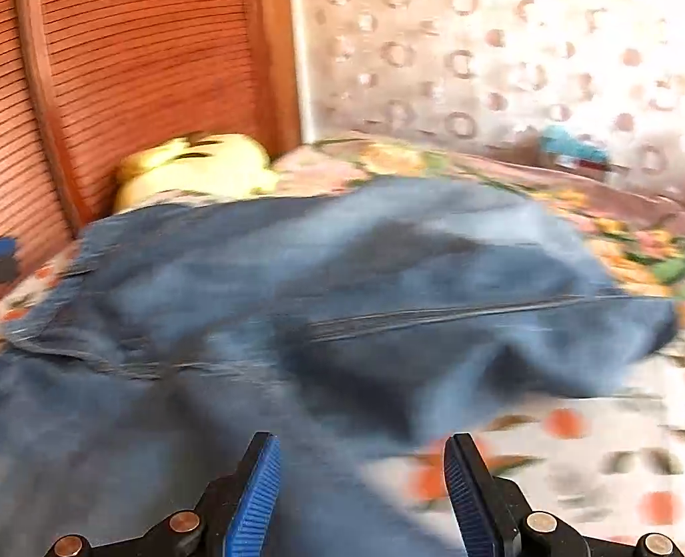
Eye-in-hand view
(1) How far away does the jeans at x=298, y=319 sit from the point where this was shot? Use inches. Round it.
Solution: 9
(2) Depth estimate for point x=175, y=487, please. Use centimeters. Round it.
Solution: 14
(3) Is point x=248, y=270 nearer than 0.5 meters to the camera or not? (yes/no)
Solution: Yes.
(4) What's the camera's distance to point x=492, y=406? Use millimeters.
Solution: 193
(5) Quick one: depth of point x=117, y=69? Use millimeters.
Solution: 775
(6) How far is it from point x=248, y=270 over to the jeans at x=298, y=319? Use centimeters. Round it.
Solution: 8
